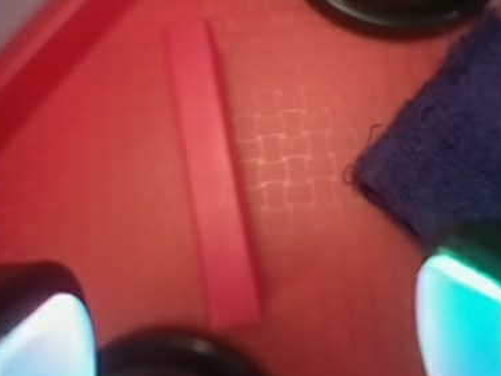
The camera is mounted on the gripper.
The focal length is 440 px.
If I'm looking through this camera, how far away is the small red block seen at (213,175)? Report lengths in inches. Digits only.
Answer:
5.1
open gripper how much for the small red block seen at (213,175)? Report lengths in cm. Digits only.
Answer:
1.4
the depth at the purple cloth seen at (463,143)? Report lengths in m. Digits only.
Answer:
0.139
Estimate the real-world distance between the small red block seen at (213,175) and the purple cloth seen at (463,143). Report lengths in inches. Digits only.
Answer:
3.1
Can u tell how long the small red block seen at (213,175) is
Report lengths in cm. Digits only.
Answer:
9.1
